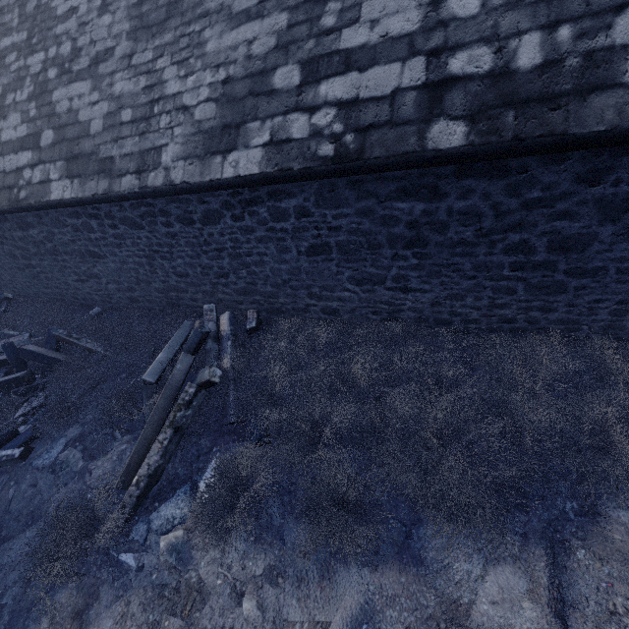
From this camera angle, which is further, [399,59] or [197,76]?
[197,76]

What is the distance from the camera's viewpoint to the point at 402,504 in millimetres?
3434

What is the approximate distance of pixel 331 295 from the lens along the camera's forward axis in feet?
16.1

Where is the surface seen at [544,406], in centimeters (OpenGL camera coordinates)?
(256, -102, -350)

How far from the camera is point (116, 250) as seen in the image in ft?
19.1

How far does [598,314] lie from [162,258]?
6428 mm

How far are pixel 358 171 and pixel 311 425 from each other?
3099 mm

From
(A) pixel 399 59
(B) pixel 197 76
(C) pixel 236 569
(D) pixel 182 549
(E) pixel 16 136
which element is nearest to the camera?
(A) pixel 399 59

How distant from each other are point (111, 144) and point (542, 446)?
6.74 m

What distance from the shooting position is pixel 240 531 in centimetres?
336

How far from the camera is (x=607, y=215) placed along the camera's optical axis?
3008 mm

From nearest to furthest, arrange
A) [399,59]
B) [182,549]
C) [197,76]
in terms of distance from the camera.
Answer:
1. [399,59]
2. [182,549]
3. [197,76]

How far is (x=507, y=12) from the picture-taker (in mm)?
2730

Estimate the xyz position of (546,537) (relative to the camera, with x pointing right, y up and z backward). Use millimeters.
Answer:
(2177, -2085, -2945)

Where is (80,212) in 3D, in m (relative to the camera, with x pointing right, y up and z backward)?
(-4.02, 1.74, -5.39)

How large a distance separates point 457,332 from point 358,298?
1546mm

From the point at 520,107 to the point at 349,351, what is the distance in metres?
3.40

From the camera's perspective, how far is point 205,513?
3.58 meters

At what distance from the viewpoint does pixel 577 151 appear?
2758mm

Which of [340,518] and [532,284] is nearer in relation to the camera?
[340,518]

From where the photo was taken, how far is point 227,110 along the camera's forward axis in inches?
151

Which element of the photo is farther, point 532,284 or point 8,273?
point 8,273

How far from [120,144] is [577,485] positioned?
702cm
